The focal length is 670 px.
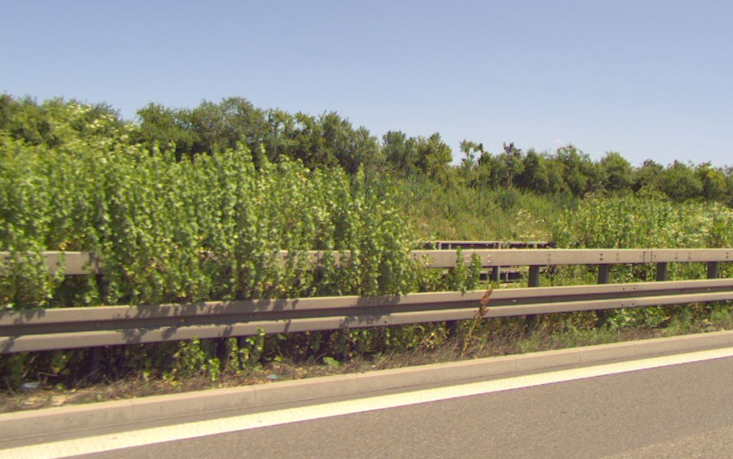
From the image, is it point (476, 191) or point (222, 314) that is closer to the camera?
point (222, 314)

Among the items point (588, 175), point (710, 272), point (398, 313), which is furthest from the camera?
point (588, 175)

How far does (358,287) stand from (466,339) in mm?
1523

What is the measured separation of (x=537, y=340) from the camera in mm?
7843

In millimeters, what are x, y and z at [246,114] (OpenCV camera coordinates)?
(-6105, -5604, 33432)

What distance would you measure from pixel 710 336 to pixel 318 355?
5751 millimetres

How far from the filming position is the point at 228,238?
5.76 meters

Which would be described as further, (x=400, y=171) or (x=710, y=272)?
(x=400, y=171)

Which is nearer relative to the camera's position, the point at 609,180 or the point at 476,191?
the point at 476,191

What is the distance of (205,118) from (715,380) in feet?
95.3

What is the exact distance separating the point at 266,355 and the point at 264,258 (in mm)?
999

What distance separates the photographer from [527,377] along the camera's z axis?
659 cm

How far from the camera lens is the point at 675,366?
24.3 feet

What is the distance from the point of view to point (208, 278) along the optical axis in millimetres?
5824

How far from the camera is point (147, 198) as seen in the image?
5.33m

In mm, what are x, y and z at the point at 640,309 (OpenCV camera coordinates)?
(3646, 1029, 9257)

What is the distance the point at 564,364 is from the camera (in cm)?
712

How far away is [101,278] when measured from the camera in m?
6.37

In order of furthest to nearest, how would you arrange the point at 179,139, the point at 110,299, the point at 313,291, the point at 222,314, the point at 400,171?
the point at 400,171 → the point at 179,139 → the point at 313,291 → the point at 222,314 → the point at 110,299

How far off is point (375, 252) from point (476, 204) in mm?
35004

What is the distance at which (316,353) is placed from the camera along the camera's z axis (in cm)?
655

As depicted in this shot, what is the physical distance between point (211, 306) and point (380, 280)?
68.8 inches

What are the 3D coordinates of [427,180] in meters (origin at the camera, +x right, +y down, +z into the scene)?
(3.67, -2.89, 41.56)
